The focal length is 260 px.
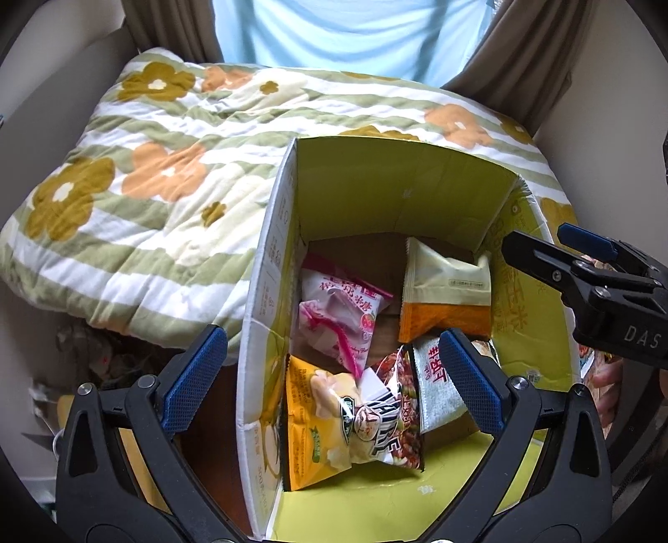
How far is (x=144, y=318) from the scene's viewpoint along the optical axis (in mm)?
392

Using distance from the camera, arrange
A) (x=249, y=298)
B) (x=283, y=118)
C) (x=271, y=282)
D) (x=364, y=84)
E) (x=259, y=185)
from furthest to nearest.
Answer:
(x=364, y=84), (x=283, y=118), (x=259, y=185), (x=271, y=282), (x=249, y=298)

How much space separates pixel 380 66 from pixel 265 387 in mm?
1423

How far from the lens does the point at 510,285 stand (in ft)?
0.763

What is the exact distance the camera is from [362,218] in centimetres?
28.2

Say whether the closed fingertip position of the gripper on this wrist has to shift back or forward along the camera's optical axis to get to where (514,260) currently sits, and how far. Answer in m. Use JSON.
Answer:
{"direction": "back", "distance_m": 0.022}

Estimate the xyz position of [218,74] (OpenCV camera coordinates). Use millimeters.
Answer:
(-458, -729, 762)

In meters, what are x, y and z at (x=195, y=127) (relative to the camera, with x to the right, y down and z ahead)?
(-0.421, -0.397, 0.636)

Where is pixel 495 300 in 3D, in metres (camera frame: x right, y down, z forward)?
(0.190, 0.051, 0.254)

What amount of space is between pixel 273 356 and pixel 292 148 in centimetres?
16.2

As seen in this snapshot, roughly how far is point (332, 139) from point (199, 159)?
550 millimetres

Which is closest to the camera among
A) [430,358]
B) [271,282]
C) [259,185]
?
[271,282]

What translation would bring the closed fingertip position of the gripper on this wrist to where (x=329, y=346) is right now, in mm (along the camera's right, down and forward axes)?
(-3, 45, 90)

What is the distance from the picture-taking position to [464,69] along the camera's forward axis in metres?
0.847

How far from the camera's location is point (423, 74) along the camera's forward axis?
3.499 ft

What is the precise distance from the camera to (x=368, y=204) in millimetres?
267

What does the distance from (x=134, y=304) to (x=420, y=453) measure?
529 mm

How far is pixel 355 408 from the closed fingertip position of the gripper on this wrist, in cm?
7.5

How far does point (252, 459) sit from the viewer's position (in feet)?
0.347

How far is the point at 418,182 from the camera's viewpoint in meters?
0.252

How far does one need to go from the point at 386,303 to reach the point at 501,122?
1141 mm

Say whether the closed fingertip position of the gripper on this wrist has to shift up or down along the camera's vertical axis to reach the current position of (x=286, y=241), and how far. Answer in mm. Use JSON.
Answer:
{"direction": "up", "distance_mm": 47}

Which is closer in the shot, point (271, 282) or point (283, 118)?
point (271, 282)

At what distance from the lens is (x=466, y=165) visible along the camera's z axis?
0.750 feet

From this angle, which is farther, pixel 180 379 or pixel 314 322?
pixel 314 322

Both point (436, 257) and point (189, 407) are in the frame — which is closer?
point (189, 407)

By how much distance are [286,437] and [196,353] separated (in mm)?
137
